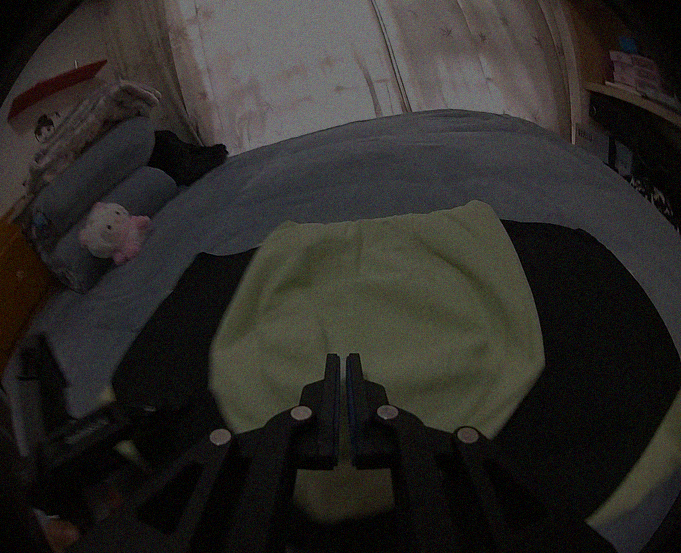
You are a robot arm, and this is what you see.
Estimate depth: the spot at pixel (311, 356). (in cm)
16.3 centimeters.

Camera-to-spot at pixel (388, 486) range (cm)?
9.8 centimeters.

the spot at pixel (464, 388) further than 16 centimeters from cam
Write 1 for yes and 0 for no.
0

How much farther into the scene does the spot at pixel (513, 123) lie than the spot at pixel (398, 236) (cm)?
34.9 centimeters.

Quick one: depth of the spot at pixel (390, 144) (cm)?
54.7 centimeters.

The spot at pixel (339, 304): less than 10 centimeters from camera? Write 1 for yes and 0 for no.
0

